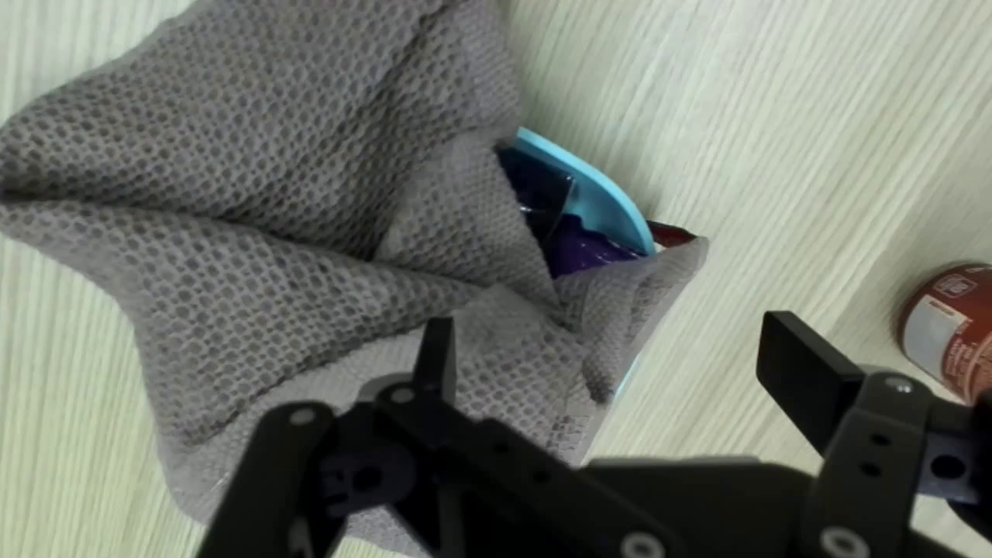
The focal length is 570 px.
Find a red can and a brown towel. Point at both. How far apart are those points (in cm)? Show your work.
Red can: pixel (953, 329), depth ≈ 24.2 cm
Brown towel: pixel (310, 156), depth ≈ 19.4 cm
Difference in the image plane ≈ 26.7 cm
Depth difference = 24.2 - 19.4 = 4.8 cm
Total distance = √(difference in the image plane² + depth difference²) = √(26.7² + 4.8²) = 27.1 cm
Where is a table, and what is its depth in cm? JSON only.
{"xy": [775, 116], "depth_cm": 23.2}
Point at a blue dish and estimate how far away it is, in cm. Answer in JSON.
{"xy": [604, 196], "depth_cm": 21.7}
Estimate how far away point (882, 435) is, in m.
0.09
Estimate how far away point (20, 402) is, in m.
0.26
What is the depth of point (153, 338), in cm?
18.7
